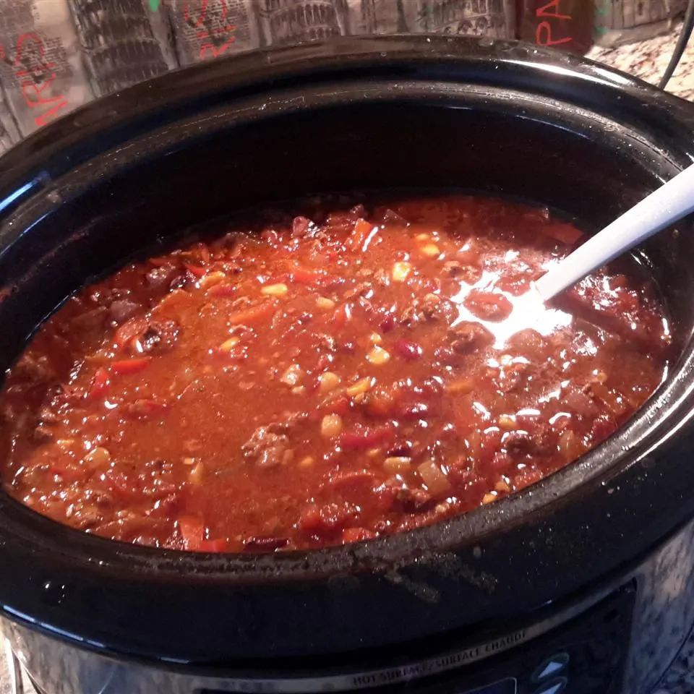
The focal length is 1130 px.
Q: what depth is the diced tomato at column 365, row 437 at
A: ~45.5 centimetres
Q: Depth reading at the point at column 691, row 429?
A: ~34.7 centimetres
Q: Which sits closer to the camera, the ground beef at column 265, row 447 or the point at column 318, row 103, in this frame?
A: the ground beef at column 265, row 447
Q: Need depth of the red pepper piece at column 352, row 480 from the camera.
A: ~44.0 centimetres
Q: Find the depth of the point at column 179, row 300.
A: ~53.9 centimetres
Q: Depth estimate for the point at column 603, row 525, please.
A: ~33.1 centimetres
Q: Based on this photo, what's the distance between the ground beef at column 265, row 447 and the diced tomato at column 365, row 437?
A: ~4.0 centimetres
